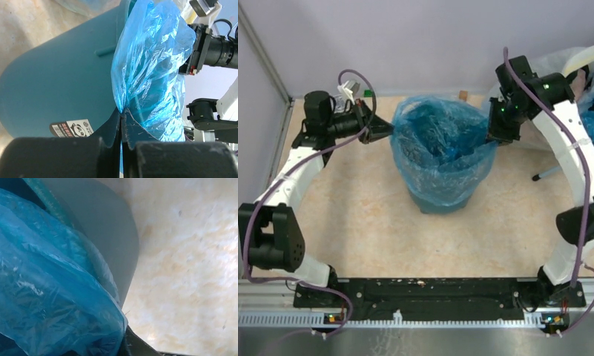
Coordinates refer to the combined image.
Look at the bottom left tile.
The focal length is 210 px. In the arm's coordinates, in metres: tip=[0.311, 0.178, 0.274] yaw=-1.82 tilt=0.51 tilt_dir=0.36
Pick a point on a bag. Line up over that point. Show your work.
Bag: pixel (21, 291)
Spot straight below the gripper: (153, 237)
Offset right in the picture ≈ -0.033 m
Offset up in the picture ≈ 0.034 m (measured in the arm's xy plane; from this camera angle, the point appears below the landing spot)
Picture right, in the arm's axes = (cos(yaw), sin(yaw)) = (cos(-1.82), sin(-1.82)) = (-0.247, -0.969)
Picture up, in the arm's axes = (-sin(yaw), cos(yaw)) = (0.969, -0.247)
Move = offset right × picture right + offset up × picture up = -0.033 × (-0.247, -0.969) + 0.034 × (0.969, -0.247) = (0.041, 0.024) m
Target = tip + move = (0.311, 0.178) + (0.041, 0.024) = (0.352, 0.202) m
Distance to move = √(0.041² + 0.024²) = 0.048 m
Lined up before moving (within 0.02 m)? 0.048 ≥ 0.02, so no
